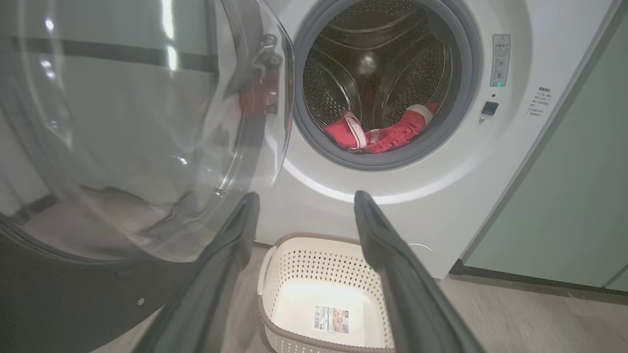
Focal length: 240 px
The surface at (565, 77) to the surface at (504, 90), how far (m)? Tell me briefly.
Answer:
Somewhere around 0.091 m.
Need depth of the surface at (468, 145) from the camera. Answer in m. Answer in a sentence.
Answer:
I'd estimate 0.488 m.
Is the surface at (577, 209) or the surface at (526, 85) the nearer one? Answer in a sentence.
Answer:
The closer one is the surface at (526, 85).
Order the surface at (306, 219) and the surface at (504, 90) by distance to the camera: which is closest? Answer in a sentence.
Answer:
The surface at (504, 90) sits closer.
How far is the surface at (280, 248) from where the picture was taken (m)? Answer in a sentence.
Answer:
It's about 0.575 m away.
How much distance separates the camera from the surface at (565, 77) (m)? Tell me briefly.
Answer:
About 0.382 m from the camera.
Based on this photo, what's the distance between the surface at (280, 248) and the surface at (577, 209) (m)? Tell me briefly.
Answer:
roughly 0.697 m
